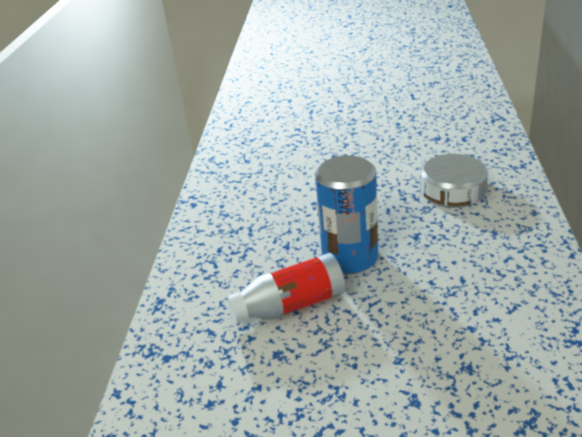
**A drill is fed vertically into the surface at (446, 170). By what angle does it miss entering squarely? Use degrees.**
about 0°

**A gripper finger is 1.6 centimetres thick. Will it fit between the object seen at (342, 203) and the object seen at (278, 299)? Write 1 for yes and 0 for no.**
0

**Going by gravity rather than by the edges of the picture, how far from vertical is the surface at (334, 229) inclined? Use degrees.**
about 0°

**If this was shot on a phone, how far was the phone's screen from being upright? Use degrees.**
about 35°

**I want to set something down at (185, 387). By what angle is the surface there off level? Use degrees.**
about 0°

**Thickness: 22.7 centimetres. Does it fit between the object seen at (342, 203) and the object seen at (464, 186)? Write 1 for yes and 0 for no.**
0

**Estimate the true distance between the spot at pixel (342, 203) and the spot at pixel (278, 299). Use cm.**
about 12.0 centimetres

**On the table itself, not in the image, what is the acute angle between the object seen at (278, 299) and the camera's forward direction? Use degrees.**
about 71°

